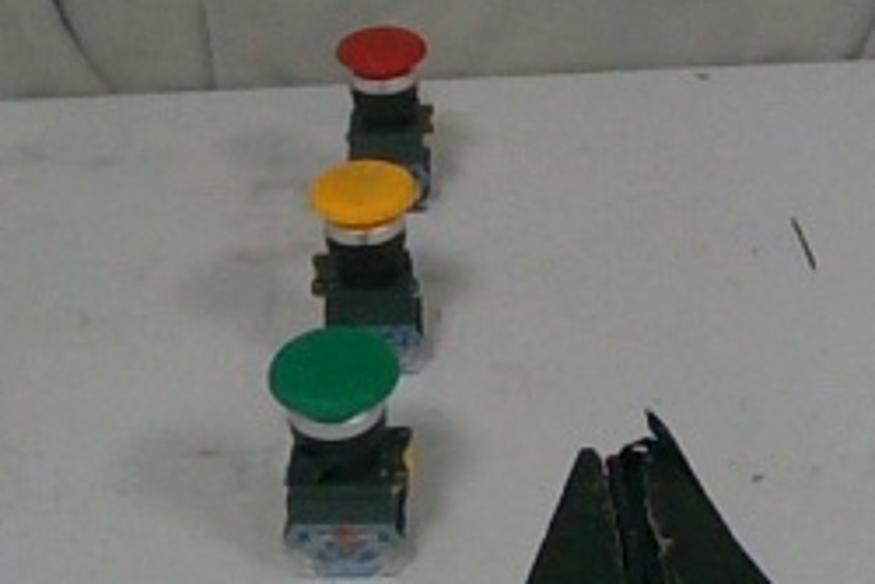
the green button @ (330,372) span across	3.6cm.
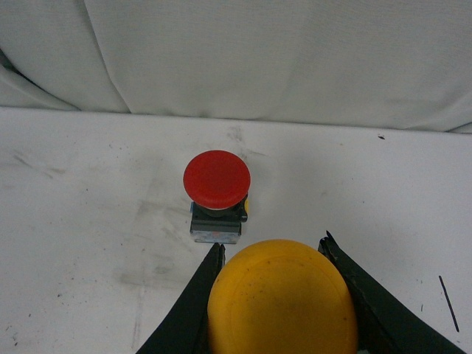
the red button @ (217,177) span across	3.7cm.
